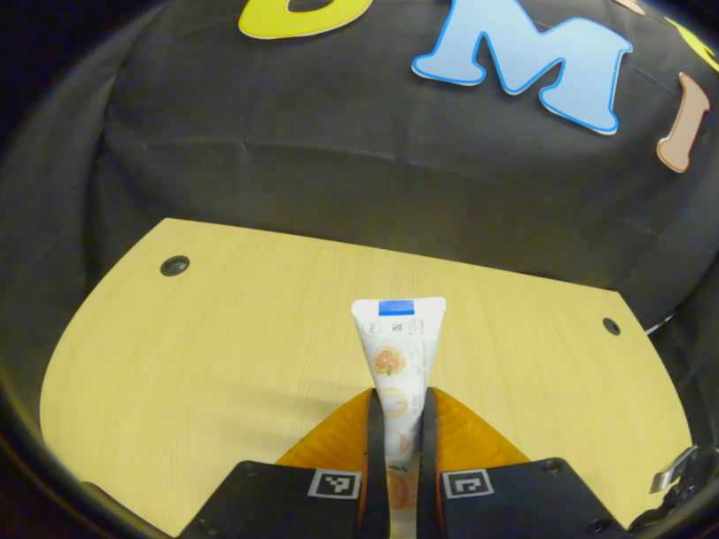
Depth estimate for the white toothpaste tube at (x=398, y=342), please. Depth: 11.8 cm.
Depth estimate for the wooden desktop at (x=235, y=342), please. Depth: 35.2 cm.
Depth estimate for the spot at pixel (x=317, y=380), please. Depth: 32.1 cm.
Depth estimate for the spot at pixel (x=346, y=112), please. Depth: 46.2 cm.
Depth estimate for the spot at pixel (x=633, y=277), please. Depth: 52.6 cm.
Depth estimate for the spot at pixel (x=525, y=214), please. Depth: 51.0 cm.
